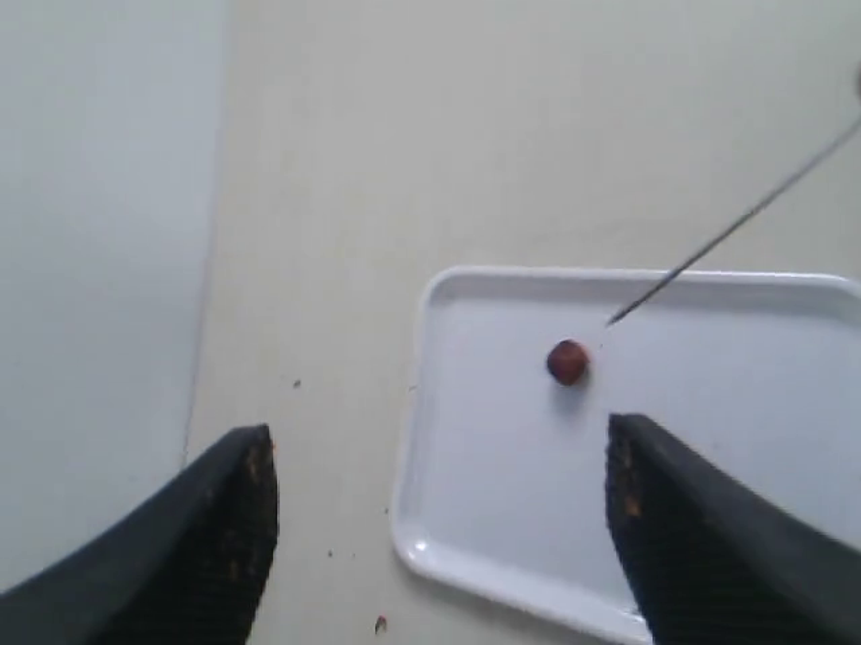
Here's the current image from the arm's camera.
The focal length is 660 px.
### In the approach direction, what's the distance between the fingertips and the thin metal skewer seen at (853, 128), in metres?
0.252

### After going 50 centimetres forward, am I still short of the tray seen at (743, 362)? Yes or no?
no

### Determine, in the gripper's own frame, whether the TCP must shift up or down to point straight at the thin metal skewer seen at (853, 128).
up

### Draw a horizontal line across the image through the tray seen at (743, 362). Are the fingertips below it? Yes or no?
yes

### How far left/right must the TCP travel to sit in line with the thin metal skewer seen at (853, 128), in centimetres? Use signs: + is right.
21.8

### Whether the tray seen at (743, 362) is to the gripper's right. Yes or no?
yes

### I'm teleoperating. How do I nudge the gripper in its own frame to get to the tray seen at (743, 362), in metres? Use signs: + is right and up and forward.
0.163, -0.084, 0.212

